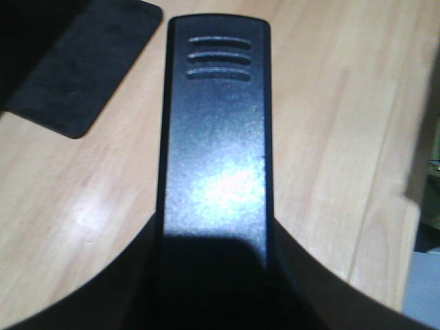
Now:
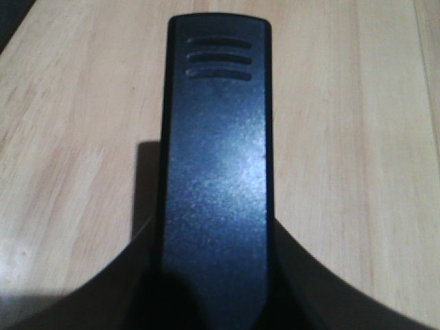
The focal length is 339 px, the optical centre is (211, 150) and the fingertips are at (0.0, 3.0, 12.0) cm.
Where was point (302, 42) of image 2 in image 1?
[285, 127]
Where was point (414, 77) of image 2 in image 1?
[366, 162]
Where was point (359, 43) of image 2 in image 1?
[330, 131]
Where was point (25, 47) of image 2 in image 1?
[107, 119]
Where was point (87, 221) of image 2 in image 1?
[122, 230]
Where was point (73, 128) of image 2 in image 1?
[126, 174]
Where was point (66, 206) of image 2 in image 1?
[112, 220]
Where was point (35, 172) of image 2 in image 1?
[100, 199]
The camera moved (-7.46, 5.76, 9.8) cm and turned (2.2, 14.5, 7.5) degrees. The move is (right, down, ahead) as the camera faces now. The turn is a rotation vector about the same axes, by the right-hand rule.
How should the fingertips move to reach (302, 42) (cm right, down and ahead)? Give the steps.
Same point in image 1: (285, 127)
Lens distortion: small
Without the rotation = (285, 127) rotated by (-2.2, -14.5, -7.5) degrees = (196, 137)
Disparity in x = 196 − 302 = -106 px
Pixels from centre = 196 − 211 = -15 px
Depth = (focal length × move right − pixels from centre × move ahead) ÷ disparity = (339 × (-7.46) − (-15) × 9.8) ÷ (-106) = (-2528.94 − (-147)) ÷ (-106) = -2381.94 ÷ (-106) = 22.5 cm
Right of the camera = (x − centre x) × depth ÷ focal length = (302 − 211) × 22.5 ÷ 339 = 6.0 cm
Down from the camera = (y − centre y) × depth ÷ focal length = (42 − 150) × 22.5 ÷ 339 = -7.2 cm
Offset = (right, down, depth) − fingertips = (6.0, -7.2, 22.5) − (0.0, 3.0, 12.0) = (6.0, -10.2, 10.5) cm
Between the fingers? no
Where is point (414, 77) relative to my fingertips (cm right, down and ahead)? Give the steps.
Same point in image 1: (366, 162)
Lens distortion: small
Without the rotation = (366, 162) rotated by (-2.2, -14.5, -7.5) degrees = (273, 160)
Disparity in x = 273 − 414 = -141 px
Pixels from centre = 273 − 211 = 62 px
Depth = (focal length × move right − pixels from centre × move ahead) ÷ disparity = (339 × (-7.46) − 62 × 9.8) ÷ (-141) = (-2528.94 − 607.6) ÷ (-141) = -3136.54 ÷ (-141) = 22.2 cm
Right of the camera ≈ 13.1 cm
Down from the camera ≈ -4.8 cm
Offset = (right, down, depth) − fingertips = (13.1, -4.8, 22.2) − (0.0, 3.0, 12.0) = (13.1, -7.8, 10.2) cm
Between the fingers? no
